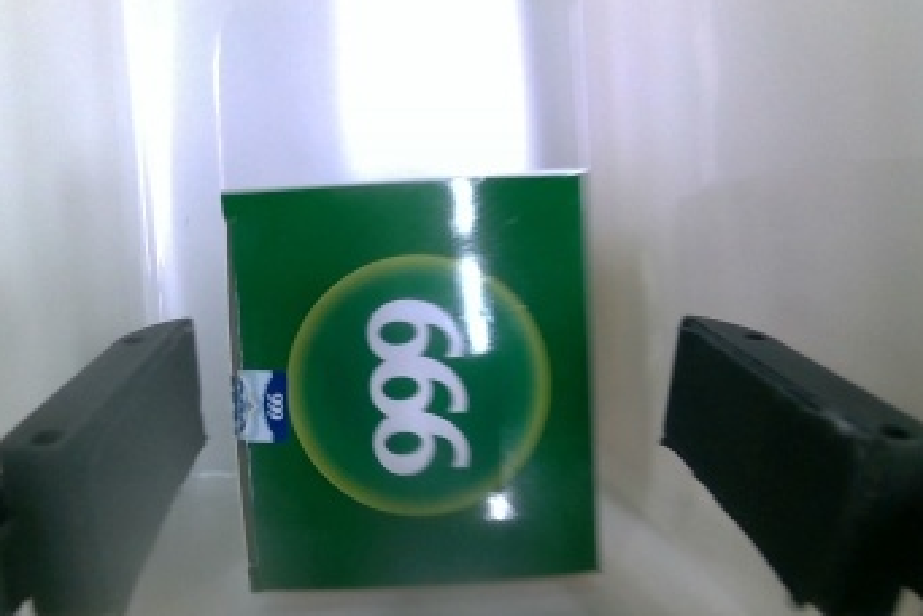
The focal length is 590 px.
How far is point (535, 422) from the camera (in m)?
0.12
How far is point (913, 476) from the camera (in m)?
0.06
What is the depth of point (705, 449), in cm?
8.7
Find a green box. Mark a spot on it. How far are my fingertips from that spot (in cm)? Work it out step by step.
Where the fingertips would meet: at (428, 347), depth: about 11.2 cm
Green box: at (414, 352), depth: about 12.5 cm
Ahead = object depth - fingertip depth = 12.5 - 11.2 = 1.3 cm
Right of the fingertips: about -0.2 cm
Down from the fingertips: about 0.2 cm
Total distance = sqrt(ahead^2 + right^2 + down^2) = sqrt(1.3^2 + (-0.2)^2 + 0.2^2) = 1.3 cm
